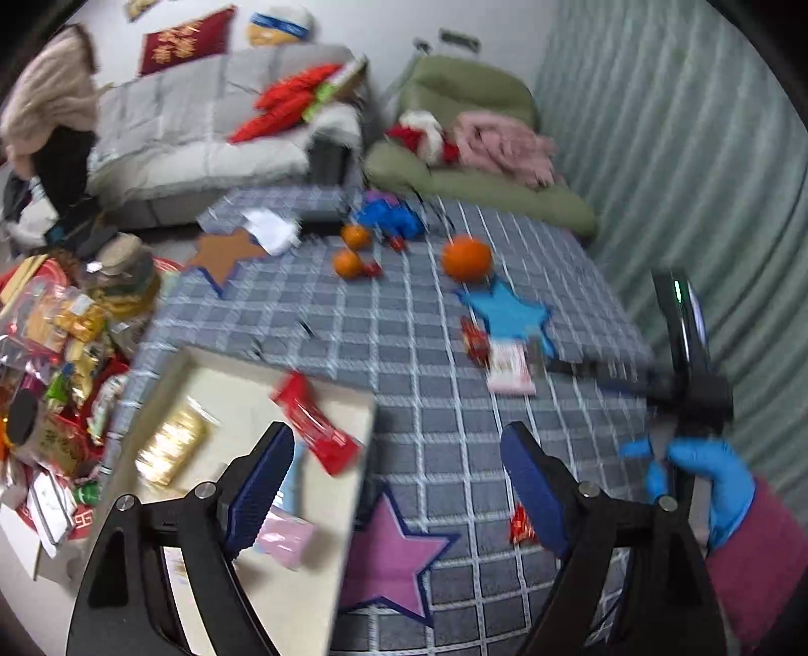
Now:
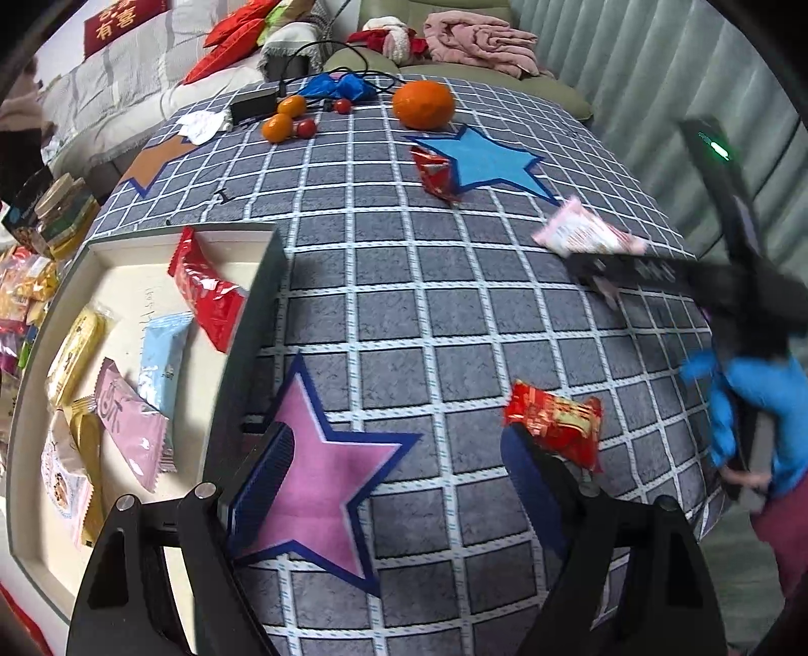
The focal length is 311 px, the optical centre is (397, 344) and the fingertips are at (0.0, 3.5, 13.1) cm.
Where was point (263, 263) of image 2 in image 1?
[372, 425]
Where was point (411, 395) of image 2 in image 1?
[455, 510]
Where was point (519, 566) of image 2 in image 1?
[515, 610]
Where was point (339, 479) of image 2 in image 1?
[411, 559]
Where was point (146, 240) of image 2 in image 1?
[252, 366]
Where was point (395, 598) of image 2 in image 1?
[442, 628]
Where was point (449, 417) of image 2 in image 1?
[477, 524]
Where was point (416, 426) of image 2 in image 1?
[459, 530]
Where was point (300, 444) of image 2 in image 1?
[387, 538]
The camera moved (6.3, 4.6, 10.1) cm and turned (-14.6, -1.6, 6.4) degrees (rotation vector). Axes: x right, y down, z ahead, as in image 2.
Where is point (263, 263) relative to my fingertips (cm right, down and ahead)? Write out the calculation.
Same point in image 1: (372, 425)
Lens distortion: too large to triangulate
Depth ≈ 15.4 cm
Right of the camera ≈ -7.3 cm
Down from the camera ≈ -4.5 cm
Offset = (right, down, depth) − fingertips = (-7.3, -4.5, 15.4) − (0.0, 3.5, 13.1) = (-7.3, -8.0, 2.3) cm
Would closing now pinch that exact spot? no
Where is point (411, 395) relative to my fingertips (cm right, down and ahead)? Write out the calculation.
Same point in image 1: (455, 510)
Lens distortion: too large to triangulate
Depth ≈ 16.4 cm
Right of the camera = (x − centre x) × depth ÷ focal length = (411 − 397) × 16.4 ÷ 311 = 0.7 cm
Down from the camera = (y − centre y) × depth ÷ focal length = (395 − 344) × 16.4 ÷ 311 = 2.7 cm
Offset = (right, down, depth) − fingertips = (0.7, 2.7, 16.4) − (0.0, 3.5, 13.1) = (0.7, -0.8, 3.3) cm
Would closing now pinch that exact spot? no
